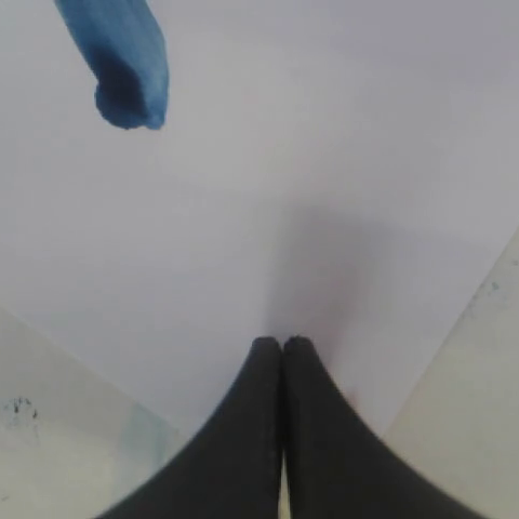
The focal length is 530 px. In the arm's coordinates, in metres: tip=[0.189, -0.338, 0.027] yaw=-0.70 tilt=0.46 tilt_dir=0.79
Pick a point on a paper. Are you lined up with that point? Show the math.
Paper: at (348, 159)
Going straight down, the gripper lands at: (278, 370)
Offset right in the image ≈ 0.017 m
Offset up in the image ≈ 0.052 m
Image right, in the arm's axes = (cos(yaw), sin(yaw)) = (cos(-0.70), sin(-0.70)) = (0.765, -0.644)
Image up, in the arm's axes = (-sin(yaw), cos(yaw)) = (0.644, 0.765)
Move = offset right × image right + offset up × image up = 0.017 × (0.765, -0.644) + 0.052 × (0.644, 0.765) = (0.046, 0.029) m
New position = tip + move = (0.189, -0.338) + (0.046, 0.029) = (0.235, -0.309) m
Distance to move = √(0.046² + 0.029²) = 0.054 m
Lined up (within 0.02 m)? 0.054 ≥ 0.02, so no
